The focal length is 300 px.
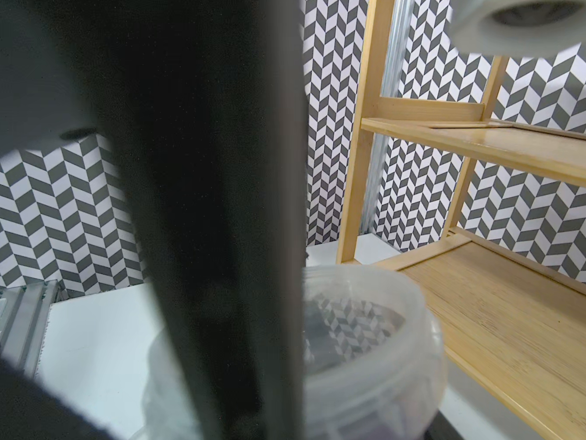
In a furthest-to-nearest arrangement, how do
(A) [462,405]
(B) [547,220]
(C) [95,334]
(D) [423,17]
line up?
(D) [423,17]
(B) [547,220]
(C) [95,334]
(A) [462,405]

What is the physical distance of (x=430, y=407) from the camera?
51mm

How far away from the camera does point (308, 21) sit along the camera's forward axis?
0.601 meters

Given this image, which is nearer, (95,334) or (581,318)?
(581,318)

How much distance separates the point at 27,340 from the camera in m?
0.398

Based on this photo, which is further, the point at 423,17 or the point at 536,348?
the point at 423,17

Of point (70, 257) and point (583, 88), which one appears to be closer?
point (583, 88)

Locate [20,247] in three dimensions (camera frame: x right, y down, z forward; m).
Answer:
(-0.426, 0.043, 0.474)

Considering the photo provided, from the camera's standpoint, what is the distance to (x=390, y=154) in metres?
0.701

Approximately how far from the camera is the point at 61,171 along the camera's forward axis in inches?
18.46

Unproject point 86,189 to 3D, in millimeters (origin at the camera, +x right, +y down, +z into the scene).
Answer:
(-332, -43, 490)

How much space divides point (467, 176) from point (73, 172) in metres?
0.599

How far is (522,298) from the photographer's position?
0.279 meters

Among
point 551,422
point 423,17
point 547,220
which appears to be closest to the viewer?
point 551,422

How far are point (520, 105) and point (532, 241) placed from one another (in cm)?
21.3

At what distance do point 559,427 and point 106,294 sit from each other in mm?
574

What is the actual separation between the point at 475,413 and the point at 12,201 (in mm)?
700

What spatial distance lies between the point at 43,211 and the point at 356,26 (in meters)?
0.666

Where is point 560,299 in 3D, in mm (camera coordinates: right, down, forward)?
(271, 75, 282)

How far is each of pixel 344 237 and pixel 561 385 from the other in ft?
0.652

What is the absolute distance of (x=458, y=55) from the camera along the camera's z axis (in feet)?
1.868

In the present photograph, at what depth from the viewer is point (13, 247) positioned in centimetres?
46.9

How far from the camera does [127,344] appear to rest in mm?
406
